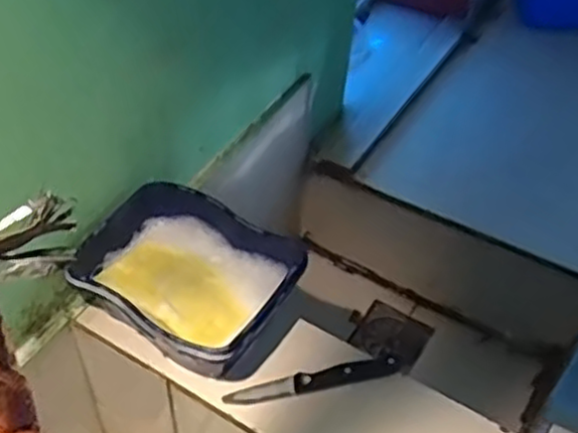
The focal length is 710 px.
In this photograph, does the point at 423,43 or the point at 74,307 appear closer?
the point at 74,307

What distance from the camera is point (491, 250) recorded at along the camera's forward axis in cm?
112.2

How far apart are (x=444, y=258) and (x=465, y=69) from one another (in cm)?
56.2

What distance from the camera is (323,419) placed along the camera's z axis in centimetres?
65.8

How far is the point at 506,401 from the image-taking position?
1160 mm

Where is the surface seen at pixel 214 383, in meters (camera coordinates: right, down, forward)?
(-0.075, 0.166, 0.693)

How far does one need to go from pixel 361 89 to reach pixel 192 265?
0.696 metres

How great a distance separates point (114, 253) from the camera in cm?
74.1

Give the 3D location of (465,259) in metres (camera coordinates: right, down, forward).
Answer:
(0.267, 0.070, 1.154)

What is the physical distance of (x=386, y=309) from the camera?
124.2cm

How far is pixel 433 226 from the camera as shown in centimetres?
113.8

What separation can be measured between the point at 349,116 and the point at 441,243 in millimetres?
283

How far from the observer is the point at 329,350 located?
0.742 meters

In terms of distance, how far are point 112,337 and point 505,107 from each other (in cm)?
118.3

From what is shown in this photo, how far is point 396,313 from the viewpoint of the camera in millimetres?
1244

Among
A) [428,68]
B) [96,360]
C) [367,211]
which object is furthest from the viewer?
[428,68]

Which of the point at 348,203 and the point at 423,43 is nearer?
the point at 348,203

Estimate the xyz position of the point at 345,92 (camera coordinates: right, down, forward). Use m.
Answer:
(0.091, -0.211, 1.284)

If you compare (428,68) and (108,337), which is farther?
(428,68)

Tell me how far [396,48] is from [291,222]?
0.429 metres

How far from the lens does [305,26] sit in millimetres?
1057

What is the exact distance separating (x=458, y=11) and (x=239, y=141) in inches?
29.60

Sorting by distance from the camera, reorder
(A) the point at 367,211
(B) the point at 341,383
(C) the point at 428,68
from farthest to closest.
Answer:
(C) the point at 428,68
(A) the point at 367,211
(B) the point at 341,383
